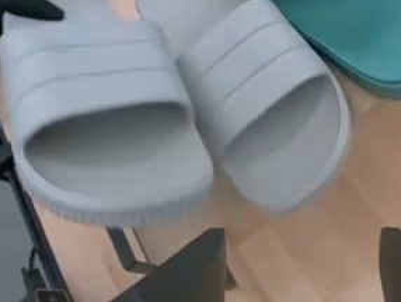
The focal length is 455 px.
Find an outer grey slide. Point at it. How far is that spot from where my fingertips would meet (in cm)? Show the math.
Where the fingertips would meet: at (310, 241), depth ≈ 10.9 cm
Outer grey slide: at (103, 119), depth ≈ 27.1 cm
Forward = object depth − fingertip depth = 27.1 − 10.9 = 16.2 cm
Right of the fingertips ≈ -10.9 cm
Down from the fingertips ≈ -4.5 cm
Straight-line distance = √(forward² + right² + down²) = √(16.2² + (-10.9)² + (-4.5)²) = 20.0 cm
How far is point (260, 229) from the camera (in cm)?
48.0
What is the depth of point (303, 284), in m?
0.445
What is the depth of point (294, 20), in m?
0.333
